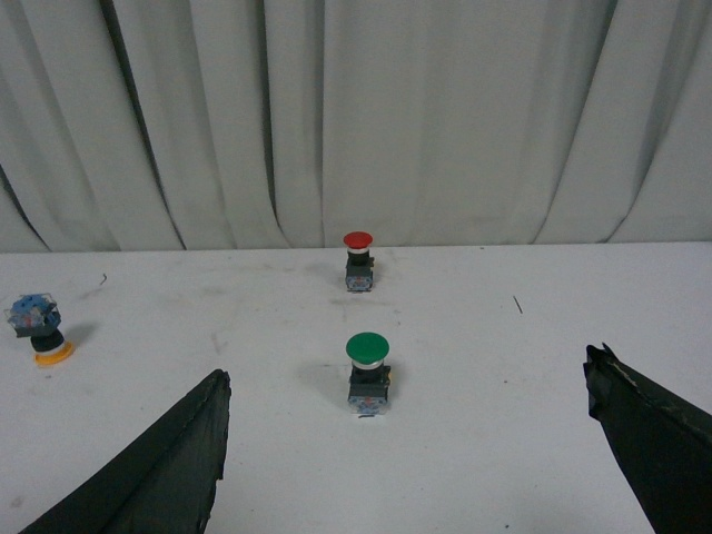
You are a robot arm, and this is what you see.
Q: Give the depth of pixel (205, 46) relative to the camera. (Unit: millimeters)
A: It's roughly 519mm from the lens.
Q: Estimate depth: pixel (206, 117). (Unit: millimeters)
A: Roughly 583mm from the viewpoint.
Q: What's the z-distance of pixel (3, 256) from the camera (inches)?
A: I'd estimate 28.3in.
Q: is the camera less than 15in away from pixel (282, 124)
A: no
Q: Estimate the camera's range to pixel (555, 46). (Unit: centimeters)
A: 52.8cm from the camera.
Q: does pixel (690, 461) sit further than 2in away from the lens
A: yes
